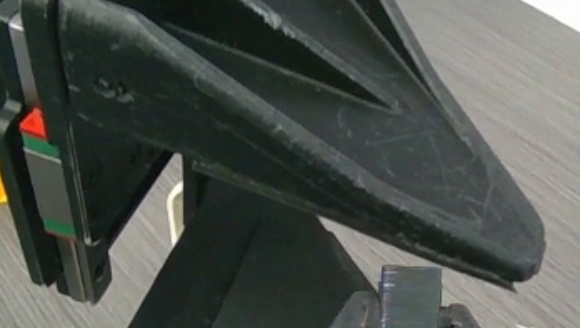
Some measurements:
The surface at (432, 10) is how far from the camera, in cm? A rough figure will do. About 74 centimetres.
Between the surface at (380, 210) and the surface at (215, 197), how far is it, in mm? Approximately 92 millimetres.
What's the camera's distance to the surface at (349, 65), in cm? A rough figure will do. I'd estimate 13 centimetres.
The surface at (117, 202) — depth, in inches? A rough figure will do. Depth: 6 inches.
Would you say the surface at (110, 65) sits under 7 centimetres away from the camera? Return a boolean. false
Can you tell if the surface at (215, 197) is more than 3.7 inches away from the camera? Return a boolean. true
